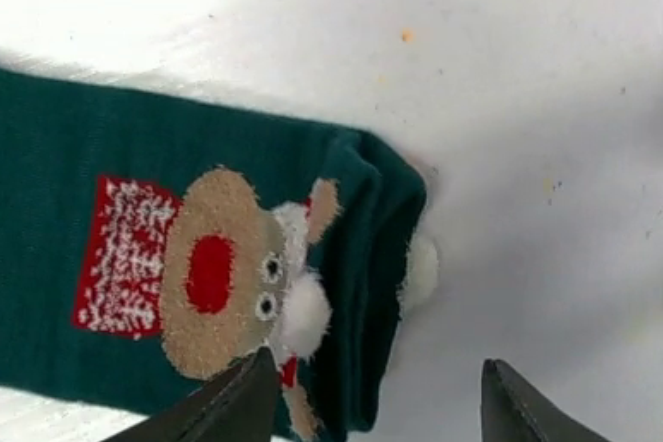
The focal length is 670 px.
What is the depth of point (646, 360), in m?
0.206
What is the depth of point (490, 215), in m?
0.195
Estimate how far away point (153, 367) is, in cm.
18.1
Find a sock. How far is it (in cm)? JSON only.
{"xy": [84, 244], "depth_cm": 17.4}
